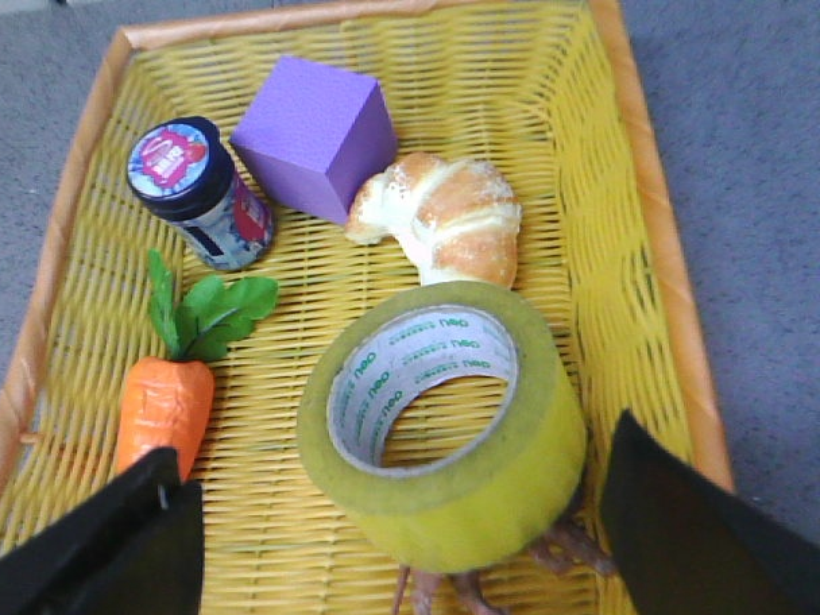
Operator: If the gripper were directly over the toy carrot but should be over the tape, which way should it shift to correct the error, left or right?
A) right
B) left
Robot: A
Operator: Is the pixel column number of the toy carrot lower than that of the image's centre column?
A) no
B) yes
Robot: B
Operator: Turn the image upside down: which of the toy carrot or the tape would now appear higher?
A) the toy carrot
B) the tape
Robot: B
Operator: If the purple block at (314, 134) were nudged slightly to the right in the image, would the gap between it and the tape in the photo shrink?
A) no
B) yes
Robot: B
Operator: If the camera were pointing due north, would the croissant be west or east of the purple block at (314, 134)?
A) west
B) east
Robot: B
